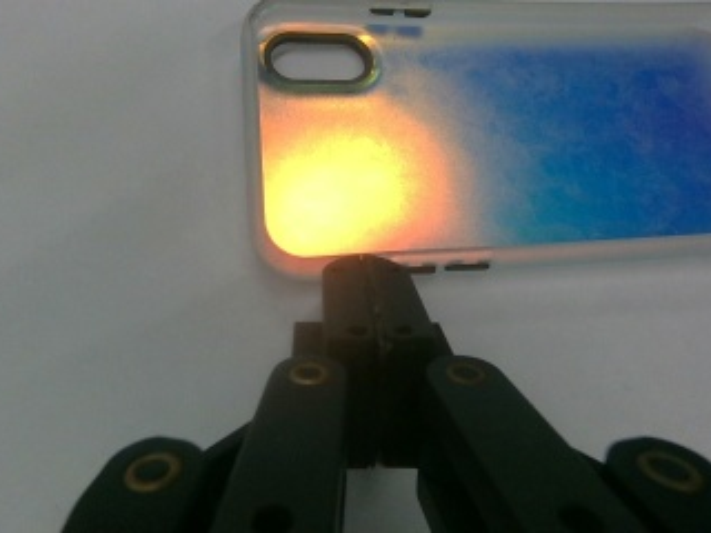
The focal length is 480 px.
please estimate depth for the blue-to-orange tint at pixel (512, 134)
I need it in centimeters. Reply in plain English.
Answer: The depth is 12.0 centimeters.
Tell me the distance between the spot at pixel (94, 438) and the spot at pixel (41, 118). I need it in centimeters. Reply in plain English.
Answer: Close to 8.1 centimeters.
Please report the distance between the lens and the spot at pixel (169, 189). I need it in centimeters. Reply in plain English.
Answer: It's roughly 11.7 centimeters from the lens.
